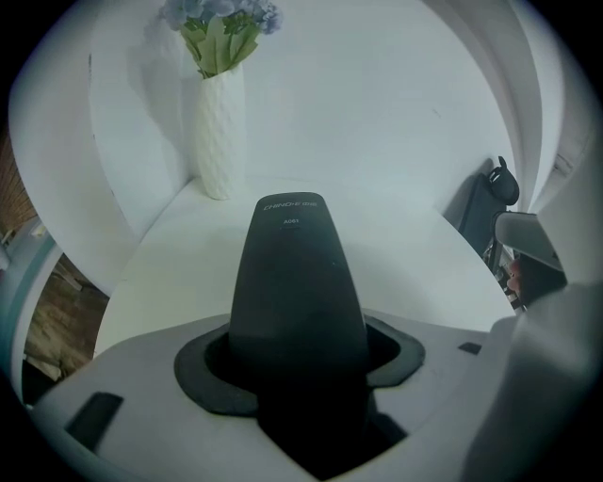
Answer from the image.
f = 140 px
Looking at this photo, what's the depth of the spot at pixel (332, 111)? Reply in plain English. I'd estimate 0.224 m.
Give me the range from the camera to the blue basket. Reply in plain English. I can't answer that: there isn't a blue basket in the photo.
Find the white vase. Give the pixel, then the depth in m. (219, 131), 0.149 m
